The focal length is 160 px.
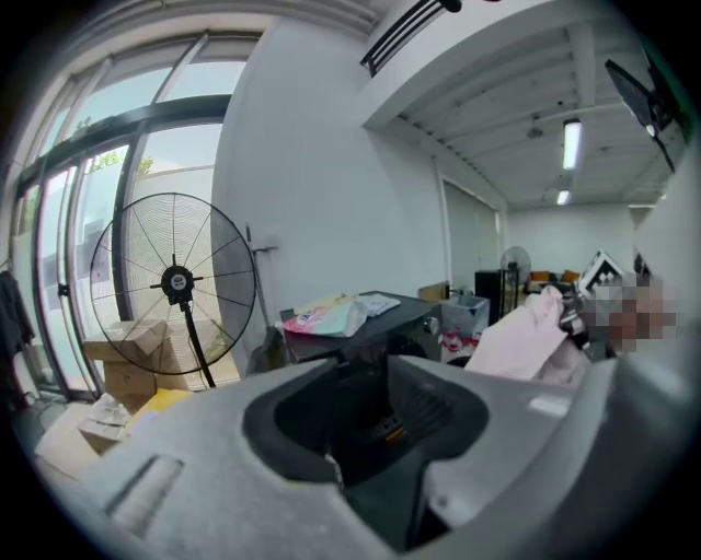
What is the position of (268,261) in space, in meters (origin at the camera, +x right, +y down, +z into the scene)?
(-0.562, -0.085, 0.970)

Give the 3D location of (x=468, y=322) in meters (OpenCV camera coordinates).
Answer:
(1.072, 0.457, 1.403)

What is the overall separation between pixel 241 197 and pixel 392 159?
1.445 m

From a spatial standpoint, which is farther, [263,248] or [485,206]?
[485,206]

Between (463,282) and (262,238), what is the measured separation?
2699 millimetres

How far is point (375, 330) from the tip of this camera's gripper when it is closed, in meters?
0.393

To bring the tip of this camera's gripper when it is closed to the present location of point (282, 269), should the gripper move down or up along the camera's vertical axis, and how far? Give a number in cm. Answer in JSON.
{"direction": "up", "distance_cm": 9.1}

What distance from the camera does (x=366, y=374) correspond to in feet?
1.436

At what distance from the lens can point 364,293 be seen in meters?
1.012

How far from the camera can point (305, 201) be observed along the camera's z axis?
107.3 centimetres

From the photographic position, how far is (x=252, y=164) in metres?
0.860

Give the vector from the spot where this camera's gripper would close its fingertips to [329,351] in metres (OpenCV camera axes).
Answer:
(-0.080, 0.138, 0.279)

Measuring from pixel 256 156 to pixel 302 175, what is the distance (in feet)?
1.137

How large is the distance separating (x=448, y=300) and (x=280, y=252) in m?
1.822

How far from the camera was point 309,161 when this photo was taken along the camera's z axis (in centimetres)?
106.1

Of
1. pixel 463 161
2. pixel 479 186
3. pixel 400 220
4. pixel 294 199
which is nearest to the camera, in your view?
pixel 294 199

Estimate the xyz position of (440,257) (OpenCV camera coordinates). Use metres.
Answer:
(1.040, -0.224, 1.941)

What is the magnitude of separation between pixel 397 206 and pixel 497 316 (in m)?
2.217

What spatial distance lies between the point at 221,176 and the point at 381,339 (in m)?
1.263

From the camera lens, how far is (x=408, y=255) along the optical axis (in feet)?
5.309

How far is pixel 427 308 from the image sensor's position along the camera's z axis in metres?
0.619

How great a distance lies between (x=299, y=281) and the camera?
1.082m

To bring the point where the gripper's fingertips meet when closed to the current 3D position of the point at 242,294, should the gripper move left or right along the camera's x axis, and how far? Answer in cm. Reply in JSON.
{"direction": "left", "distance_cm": 71.0}

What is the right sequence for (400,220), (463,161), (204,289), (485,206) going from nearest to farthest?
(204,289) → (400,220) → (463,161) → (485,206)

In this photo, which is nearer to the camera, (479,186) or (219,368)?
(219,368)

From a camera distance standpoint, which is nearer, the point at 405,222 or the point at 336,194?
the point at 336,194

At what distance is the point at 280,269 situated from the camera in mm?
1015
